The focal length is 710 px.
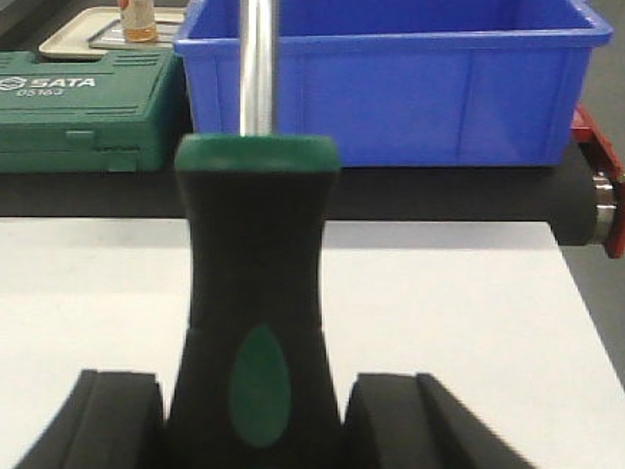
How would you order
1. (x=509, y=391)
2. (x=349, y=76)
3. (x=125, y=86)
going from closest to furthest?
1. (x=509, y=391)
2. (x=349, y=76)
3. (x=125, y=86)

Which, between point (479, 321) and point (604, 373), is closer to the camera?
point (604, 373)

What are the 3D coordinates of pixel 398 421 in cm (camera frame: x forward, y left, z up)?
(10.1, -1.2, -2.6)

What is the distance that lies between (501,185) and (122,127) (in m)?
0.46

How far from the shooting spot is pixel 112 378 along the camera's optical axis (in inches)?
4.12

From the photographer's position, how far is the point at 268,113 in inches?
18.77

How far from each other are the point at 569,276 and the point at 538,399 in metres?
0.18

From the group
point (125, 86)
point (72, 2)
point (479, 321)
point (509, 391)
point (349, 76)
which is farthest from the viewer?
point (72, 2)

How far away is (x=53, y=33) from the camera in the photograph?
4.398ft

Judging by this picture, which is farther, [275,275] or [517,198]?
[517,198]

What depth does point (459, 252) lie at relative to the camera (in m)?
0.80

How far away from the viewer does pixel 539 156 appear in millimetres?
865

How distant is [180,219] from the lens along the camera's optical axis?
0.86m

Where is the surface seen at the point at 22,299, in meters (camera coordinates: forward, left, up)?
(0.741, 0.311, -0.070)

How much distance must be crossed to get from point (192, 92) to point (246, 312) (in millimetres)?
765

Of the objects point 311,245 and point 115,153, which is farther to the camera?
point 115,153

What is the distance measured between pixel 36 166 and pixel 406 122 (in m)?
0.47

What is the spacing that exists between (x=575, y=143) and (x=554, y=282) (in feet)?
0.83

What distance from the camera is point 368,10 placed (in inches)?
42.79

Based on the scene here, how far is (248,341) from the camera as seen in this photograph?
0.10 meters

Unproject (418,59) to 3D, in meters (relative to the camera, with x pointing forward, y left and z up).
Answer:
(0.795, -0.116, 0.194)

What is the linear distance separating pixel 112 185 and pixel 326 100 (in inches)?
11.46

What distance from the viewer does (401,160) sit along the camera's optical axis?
2.871 ft
